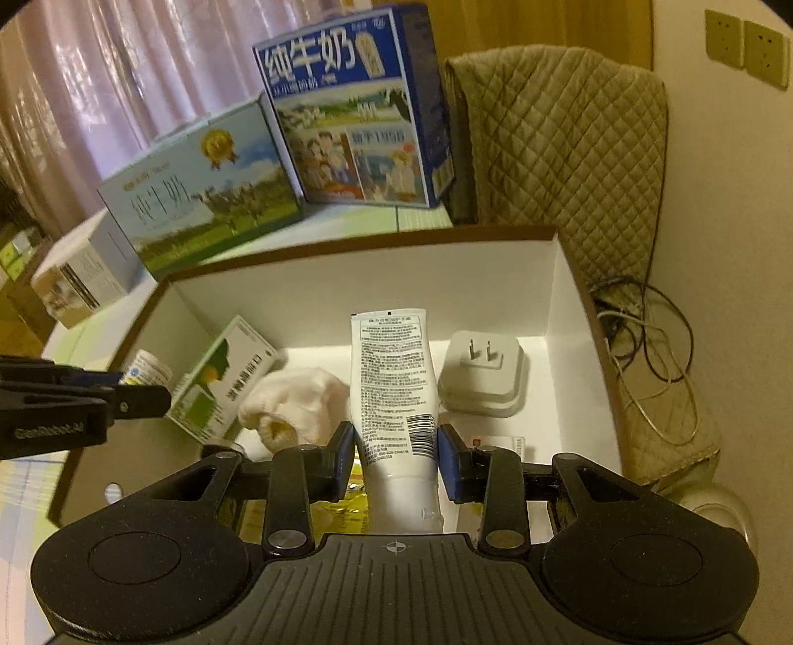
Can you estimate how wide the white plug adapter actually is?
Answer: around 6.3cm
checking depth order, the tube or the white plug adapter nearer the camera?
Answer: the tube
